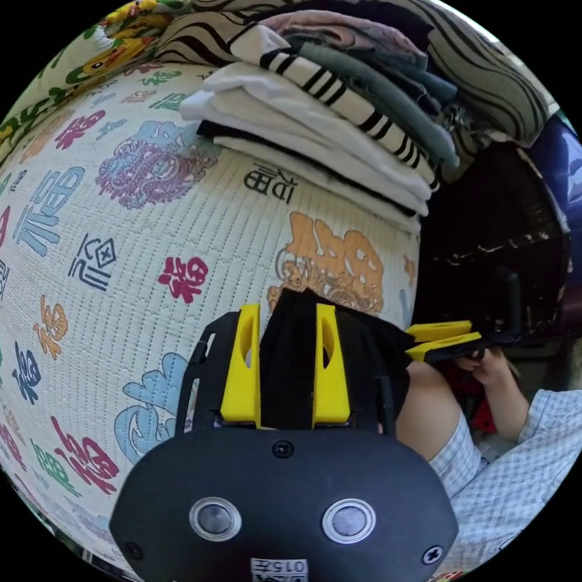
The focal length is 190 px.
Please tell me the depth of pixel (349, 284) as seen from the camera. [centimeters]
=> 26.3 cm
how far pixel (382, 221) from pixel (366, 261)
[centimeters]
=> 10.7 cm
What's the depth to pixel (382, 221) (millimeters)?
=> 322 mm
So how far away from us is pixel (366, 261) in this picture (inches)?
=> 11.2 in
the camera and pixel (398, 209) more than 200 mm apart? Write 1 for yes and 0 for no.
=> 1
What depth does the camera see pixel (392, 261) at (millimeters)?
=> 312 mm
